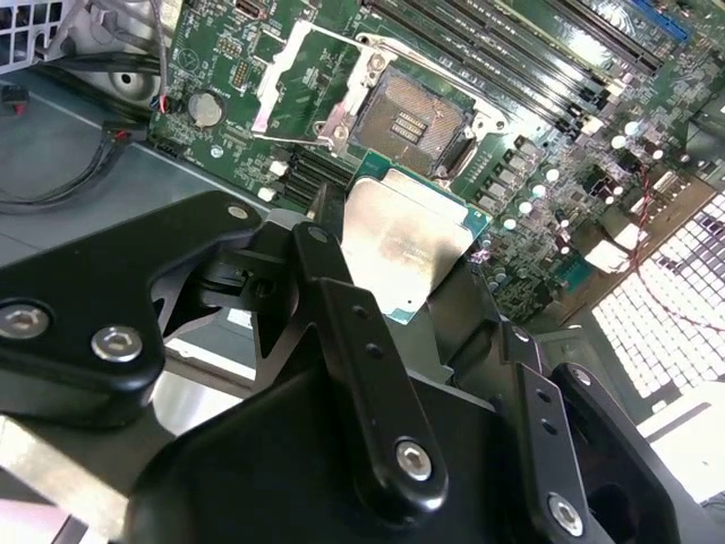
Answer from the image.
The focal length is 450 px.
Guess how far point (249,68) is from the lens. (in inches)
10.3 in
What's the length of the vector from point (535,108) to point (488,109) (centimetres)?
2.7 cm
